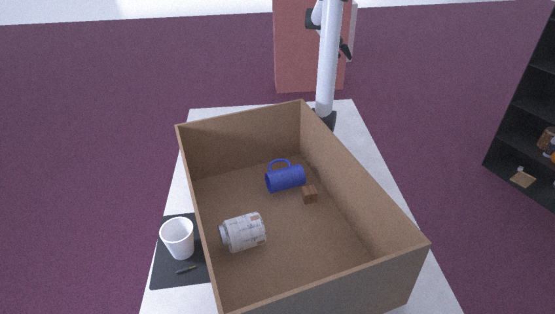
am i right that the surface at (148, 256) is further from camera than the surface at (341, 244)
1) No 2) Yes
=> 2
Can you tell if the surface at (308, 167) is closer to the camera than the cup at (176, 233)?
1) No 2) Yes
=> 1
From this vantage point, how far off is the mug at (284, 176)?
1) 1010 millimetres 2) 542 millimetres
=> 1
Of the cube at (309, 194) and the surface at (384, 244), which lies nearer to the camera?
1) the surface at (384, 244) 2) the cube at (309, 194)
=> 1
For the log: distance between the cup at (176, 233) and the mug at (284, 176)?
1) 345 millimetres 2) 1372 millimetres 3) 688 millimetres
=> 1
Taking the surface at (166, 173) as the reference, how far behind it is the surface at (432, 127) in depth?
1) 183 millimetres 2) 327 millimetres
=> 2
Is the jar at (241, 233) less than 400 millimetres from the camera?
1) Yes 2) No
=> 2
